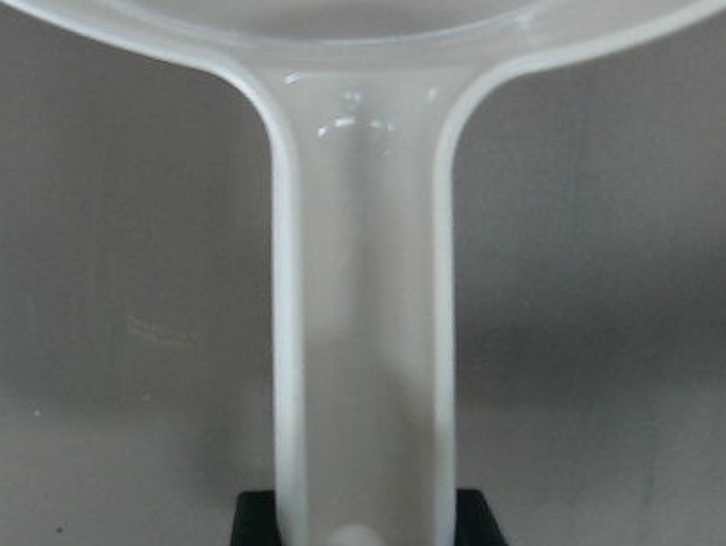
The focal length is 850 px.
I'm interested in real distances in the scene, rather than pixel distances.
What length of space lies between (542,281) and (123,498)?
125mm

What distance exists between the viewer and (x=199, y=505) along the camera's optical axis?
221mm

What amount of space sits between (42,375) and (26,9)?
0.333 ft

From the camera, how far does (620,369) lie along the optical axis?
0.760 feet

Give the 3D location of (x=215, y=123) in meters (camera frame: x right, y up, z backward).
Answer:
(-0.036, 0.037, -0.208)

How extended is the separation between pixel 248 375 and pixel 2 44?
100mm

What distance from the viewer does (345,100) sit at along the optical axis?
0.151 metres

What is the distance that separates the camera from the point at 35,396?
0.211 m

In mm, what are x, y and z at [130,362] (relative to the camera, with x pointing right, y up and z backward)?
(-60, -23, -213)

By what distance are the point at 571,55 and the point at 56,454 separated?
0.515ft

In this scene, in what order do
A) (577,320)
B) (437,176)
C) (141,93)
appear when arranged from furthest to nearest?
(577,320) → (141,93) → (437,176)

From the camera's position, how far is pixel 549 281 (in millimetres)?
226

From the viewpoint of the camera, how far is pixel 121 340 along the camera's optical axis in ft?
0.696

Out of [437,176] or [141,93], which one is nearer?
[437,176]

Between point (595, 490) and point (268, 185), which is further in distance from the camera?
point (595, 490)

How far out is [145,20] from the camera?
0.578 feet

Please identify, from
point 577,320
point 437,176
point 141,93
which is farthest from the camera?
point 577,320

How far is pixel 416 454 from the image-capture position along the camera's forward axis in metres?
0.145

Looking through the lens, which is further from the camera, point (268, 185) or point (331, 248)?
point (268, 185)

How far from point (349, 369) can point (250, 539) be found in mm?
34

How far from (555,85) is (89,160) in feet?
0.384

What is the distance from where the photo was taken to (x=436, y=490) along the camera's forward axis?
13.9 cm

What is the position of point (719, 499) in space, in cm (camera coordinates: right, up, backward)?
(10.0, -6.4, -24.1)
